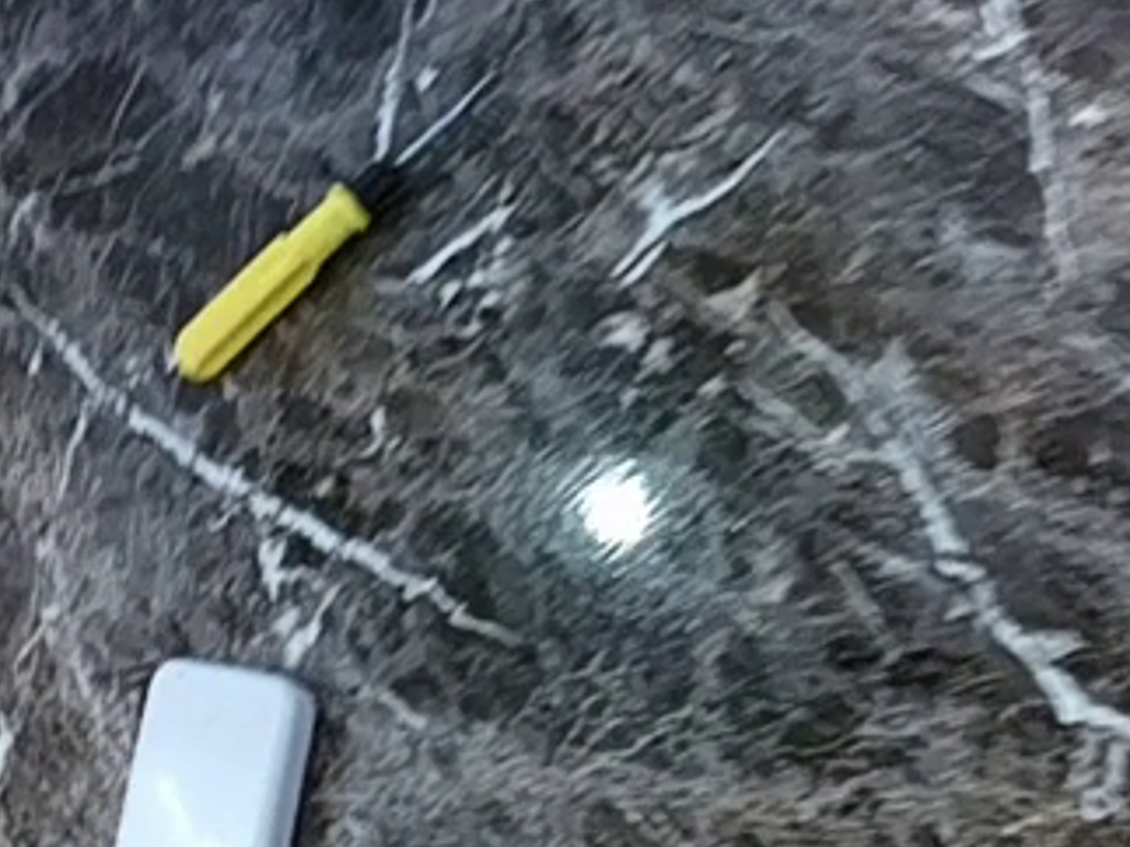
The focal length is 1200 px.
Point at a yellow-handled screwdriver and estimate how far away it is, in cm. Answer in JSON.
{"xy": [281, 274], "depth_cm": 38.8}
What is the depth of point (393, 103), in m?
0.435
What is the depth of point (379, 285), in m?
0.395
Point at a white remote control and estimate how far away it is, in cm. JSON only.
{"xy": [211, 810], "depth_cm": 30.2}
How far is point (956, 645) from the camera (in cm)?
29.3
